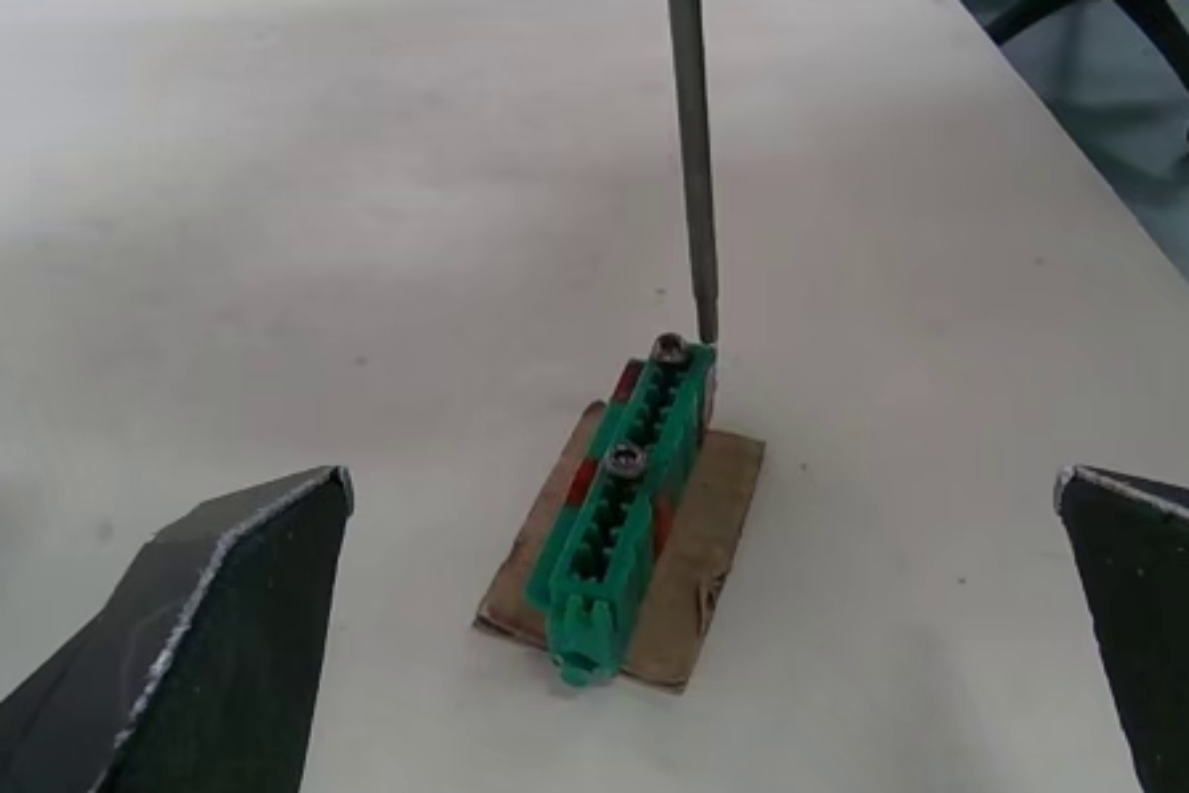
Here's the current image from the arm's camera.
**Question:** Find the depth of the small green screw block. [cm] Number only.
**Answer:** 12.8

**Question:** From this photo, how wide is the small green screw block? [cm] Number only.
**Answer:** 1.4

